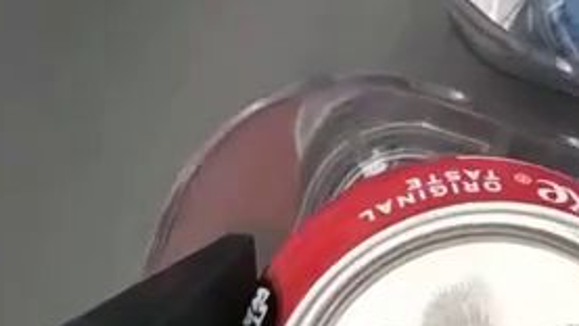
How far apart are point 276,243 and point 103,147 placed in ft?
0.189

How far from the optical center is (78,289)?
20.9cm

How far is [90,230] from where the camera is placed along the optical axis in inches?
8.14

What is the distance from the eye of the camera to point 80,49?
204mm

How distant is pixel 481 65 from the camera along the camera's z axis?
181 mm

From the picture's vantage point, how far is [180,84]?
199mm

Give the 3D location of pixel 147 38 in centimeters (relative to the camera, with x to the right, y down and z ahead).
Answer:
(-3.9, -3.5, 20.0)

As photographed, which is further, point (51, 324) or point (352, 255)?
point (51, 324)

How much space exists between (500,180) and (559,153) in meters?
0.111

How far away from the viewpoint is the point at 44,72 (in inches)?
8.13

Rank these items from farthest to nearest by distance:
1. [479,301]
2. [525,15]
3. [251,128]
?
1. [251,128]
2. [525,15]
3. [479,301]

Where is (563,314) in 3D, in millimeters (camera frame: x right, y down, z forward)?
(30, 17, 70)

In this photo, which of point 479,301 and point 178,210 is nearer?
point 479,301

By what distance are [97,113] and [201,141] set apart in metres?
0.031

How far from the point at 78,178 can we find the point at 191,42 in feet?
0.166

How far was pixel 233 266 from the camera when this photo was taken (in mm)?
93

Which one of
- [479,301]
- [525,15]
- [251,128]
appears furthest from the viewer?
[251,128]

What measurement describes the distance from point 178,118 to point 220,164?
0.019 metres

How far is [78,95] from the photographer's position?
20.5cm

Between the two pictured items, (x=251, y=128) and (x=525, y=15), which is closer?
(x=525, y=15)

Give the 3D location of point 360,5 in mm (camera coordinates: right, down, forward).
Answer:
(20, -44, 189)

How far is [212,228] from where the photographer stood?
0.192 metres
